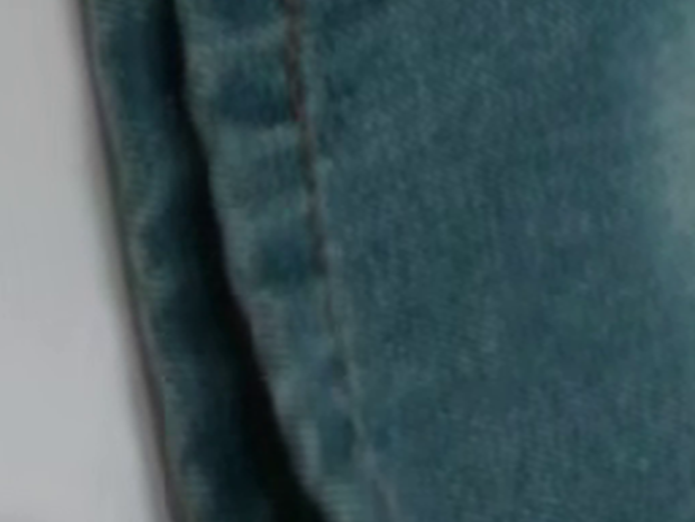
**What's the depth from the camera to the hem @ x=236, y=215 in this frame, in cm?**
I'd say 17.0 centimetres.

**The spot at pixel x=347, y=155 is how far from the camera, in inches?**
The camera is 7.1 inches from the spot at pixel x=347, y=155.

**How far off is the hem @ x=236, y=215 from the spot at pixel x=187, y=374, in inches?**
Somewhere around 0.7 inches.

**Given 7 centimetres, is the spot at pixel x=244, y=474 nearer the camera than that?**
nope

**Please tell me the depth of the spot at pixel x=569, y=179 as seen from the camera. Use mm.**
The spot at pixel x=569, y=179 sits about 211 millimetres away.

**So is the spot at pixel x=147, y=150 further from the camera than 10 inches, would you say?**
nope

